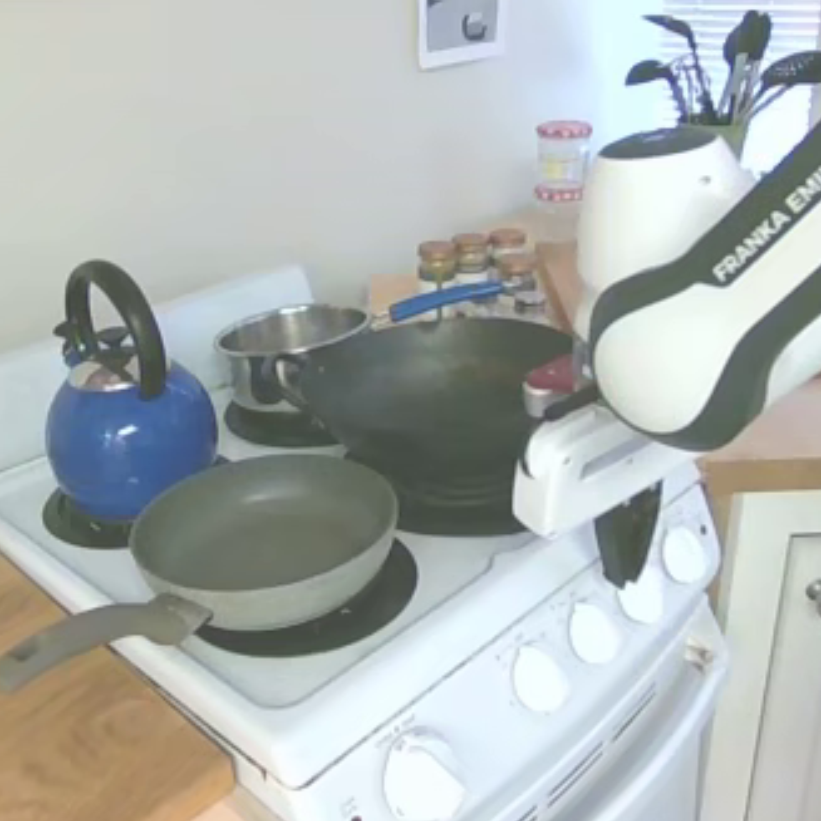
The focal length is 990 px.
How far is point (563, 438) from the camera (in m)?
0.641
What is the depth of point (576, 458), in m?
0.644
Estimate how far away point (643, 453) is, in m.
0.685
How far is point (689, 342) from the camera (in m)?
0.483
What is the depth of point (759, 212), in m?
0.445
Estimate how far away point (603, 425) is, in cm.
65.1
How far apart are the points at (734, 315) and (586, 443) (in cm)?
19.5
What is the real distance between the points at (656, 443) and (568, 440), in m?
0.090
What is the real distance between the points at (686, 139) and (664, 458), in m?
0.235
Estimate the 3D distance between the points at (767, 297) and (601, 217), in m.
0.161
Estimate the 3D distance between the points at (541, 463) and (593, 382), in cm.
6.4
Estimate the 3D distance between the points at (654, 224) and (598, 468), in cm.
17.4
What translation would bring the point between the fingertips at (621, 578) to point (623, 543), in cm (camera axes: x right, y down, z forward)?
-1.0, -3.5, -3.8
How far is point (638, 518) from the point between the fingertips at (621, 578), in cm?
6.5
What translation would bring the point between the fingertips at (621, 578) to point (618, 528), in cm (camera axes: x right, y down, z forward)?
-1.7, -4.7, -4.7
